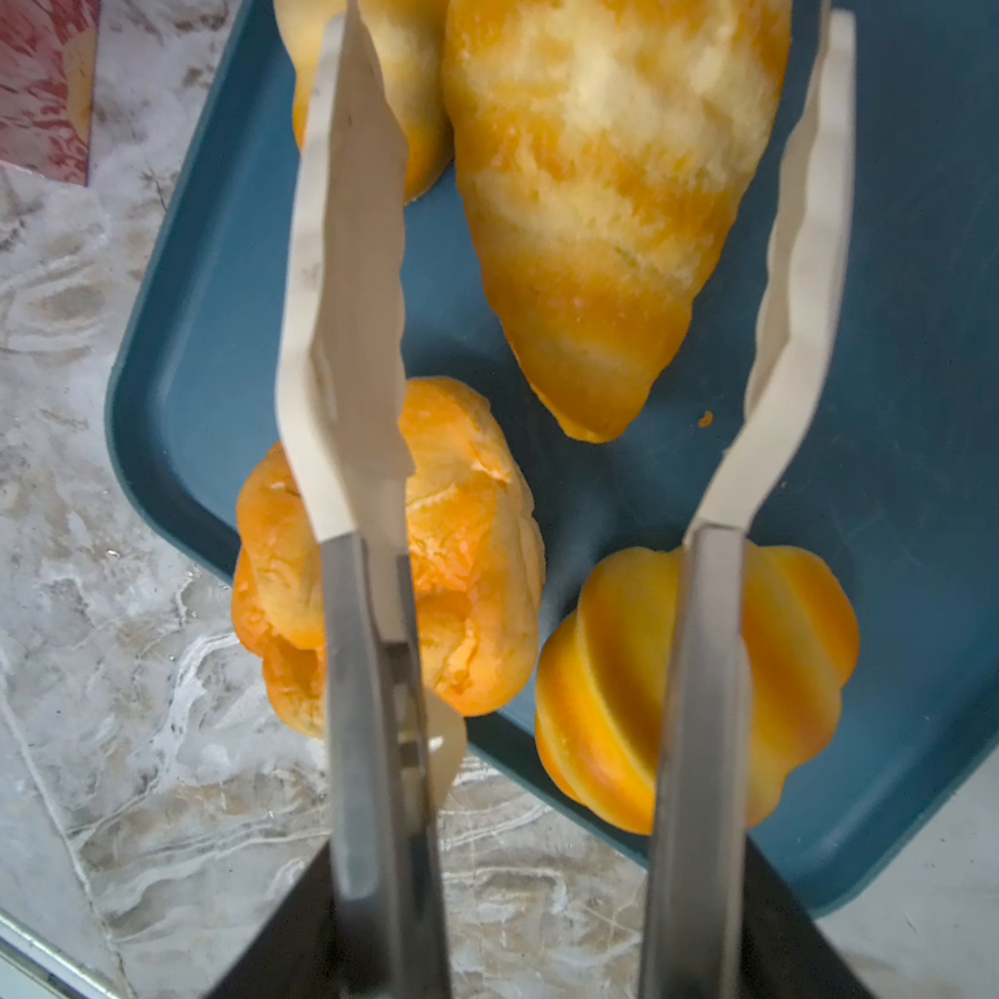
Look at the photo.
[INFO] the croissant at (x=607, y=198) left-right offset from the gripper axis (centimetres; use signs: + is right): 1.2
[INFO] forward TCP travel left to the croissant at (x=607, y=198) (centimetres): 5.5
